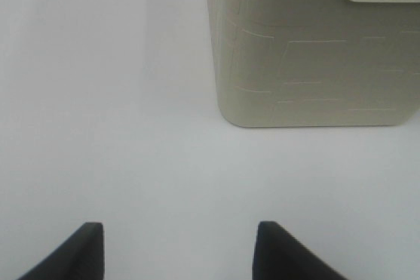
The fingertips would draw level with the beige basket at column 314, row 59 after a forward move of 22 centimetres.
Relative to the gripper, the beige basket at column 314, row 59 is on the right.
